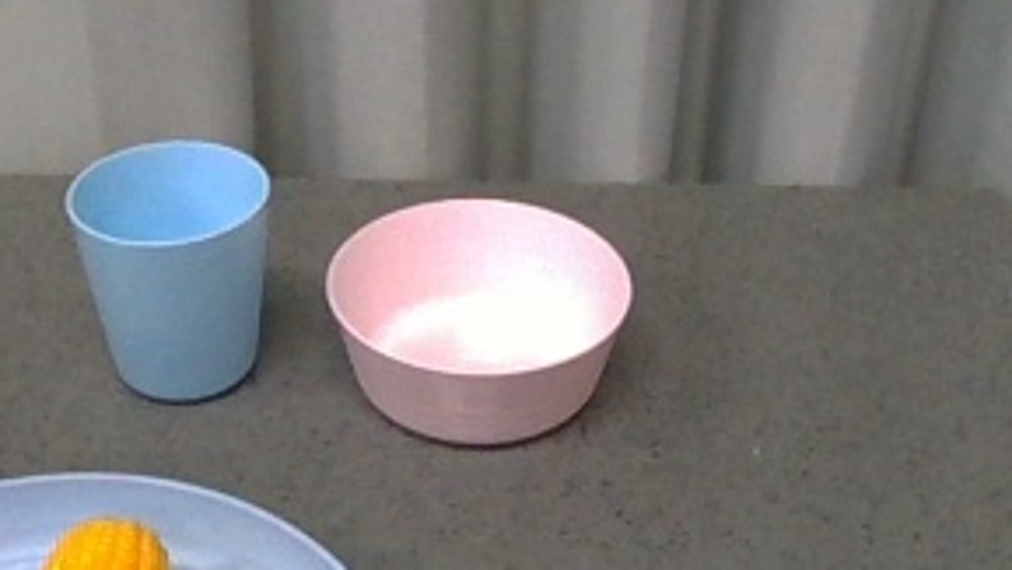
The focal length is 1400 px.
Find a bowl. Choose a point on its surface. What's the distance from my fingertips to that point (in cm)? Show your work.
Where the fingertips would meet: at (524, 514), depth ~ 10.0 cm
Bowl: at (477, 309), depth ~ 60.1 cm
Ahead = object depth - fingertip depth = 60.1 - 10.0 = 50.1 cm
Right of the fingertips ~ 1.9 cm
Down from the fingertips ~ 2.4 cm
Straight-line distance = sqrt(ahead**2 + right**2 + down**2) = sqrt(50.1**2 + 1.9**2 + 2.4**2) = 50.2 cm
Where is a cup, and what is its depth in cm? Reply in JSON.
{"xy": [183, 274], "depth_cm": 51.3}
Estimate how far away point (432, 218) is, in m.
0.602
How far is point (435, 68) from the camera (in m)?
0.693
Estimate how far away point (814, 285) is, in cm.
63.0
